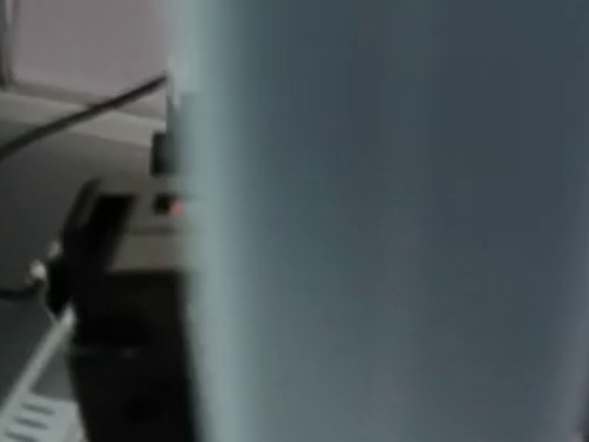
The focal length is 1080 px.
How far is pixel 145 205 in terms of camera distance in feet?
0.535

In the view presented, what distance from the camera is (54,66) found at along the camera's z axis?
82.0cm

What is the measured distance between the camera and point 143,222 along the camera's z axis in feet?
0.520

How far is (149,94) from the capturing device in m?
0.809

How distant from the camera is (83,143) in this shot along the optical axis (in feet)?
2.539
